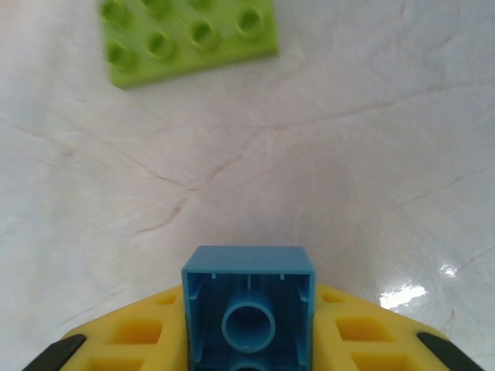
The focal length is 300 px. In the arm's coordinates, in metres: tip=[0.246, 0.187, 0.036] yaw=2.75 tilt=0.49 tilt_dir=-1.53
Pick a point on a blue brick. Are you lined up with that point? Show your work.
Blue brick: at (250, 295)
Going straight down, the gripper lands at: (248, 301)
Gap right in the image ≈ 0.004 m
Gap up in the image ≈ 0.008 m
Image right, in the arm's axes = (cos(yaw), sin(yaw)) = (cos(2.75), sin(2.75)) = (-0.924, 0.382)
Image up, in the arm's axes = (-sin(yaw), cos(yaw)) = (-0.382, -0.924)
Move = gap right × image right + gap up × image up = 0.004 × (-0.924, 0.382) + 0.008 × (-0.382, -0.924) = (-0.007, -0.006) m
New position = tip + move = (0.246, 0.187) + (-0.007, -0.006) = (0.239, 0.181) m
Distance to move = √((-0.007)² + (-0.006)²) = 0.009 m
Lined up (within 0.02 m)? 0.009 < 0.02, so yes
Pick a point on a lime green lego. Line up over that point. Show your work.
Lime green lego: at (157, 39)
Going straight down, the gripper lands at: (248, 301)
Gap right in the image ≈ -0.035 m
Gap up in the image ≈ 0.087 m
Image right, in the arm's axes = (cos(yaw), sin(yaw)) = (cos(2.75), sin(2.75)) = (-0.924, 0.382)
Image up, in the arm's axes = (-sin(yaw), cos(yaw)) = (-0.382, -0.924)
Move = gap right × image right + gap up × image up = -0.035 × (-0.924, 0.382) + 0.087 × (-0.382, -0.924) = (-0.001, -0.094) m
New position = tip + move = (0.246, 0.187) + (-0.001, -0.094) = (0.245, 0.093) m
Distance to move = √((-0.001)² + (-0.094)²) = 0.094 m
Lined up to begin with (within 0.02 m)? 0.094 ≥ 0.02, so no
